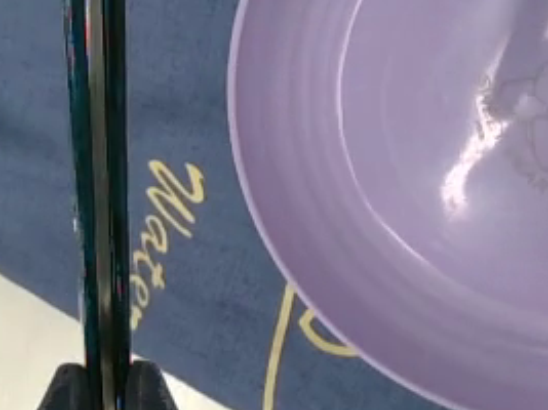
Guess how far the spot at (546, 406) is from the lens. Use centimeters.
Around 26.9 cm.
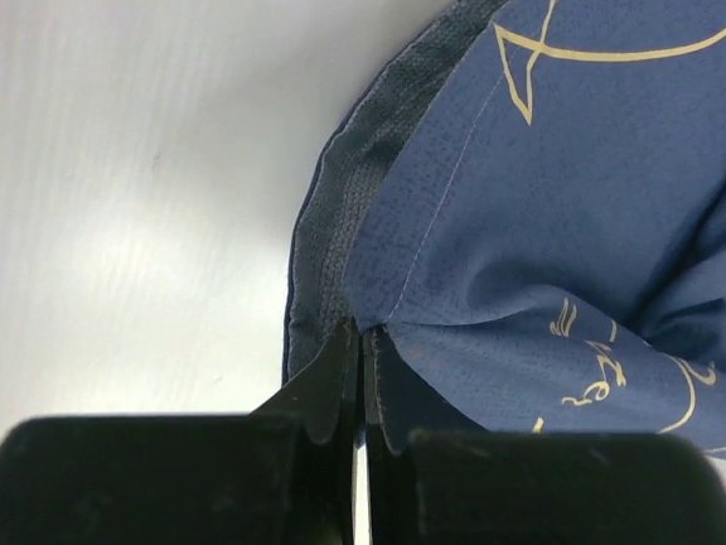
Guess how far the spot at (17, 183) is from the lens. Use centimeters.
Around 18.6 cm.
